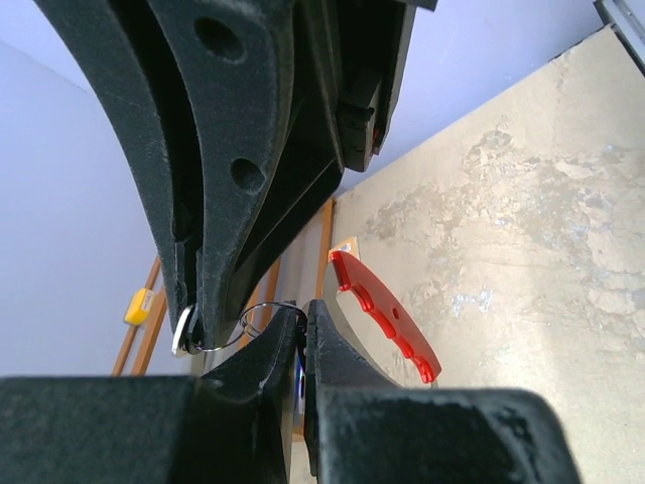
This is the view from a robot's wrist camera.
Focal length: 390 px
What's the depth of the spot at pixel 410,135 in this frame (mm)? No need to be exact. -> 765 millimeters.
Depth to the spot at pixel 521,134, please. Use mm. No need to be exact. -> 566 millimeters.
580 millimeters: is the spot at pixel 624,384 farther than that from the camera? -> No.
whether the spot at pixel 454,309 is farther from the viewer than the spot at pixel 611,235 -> Yes.
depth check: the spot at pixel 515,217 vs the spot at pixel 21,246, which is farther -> The spot at pixel 21,246.
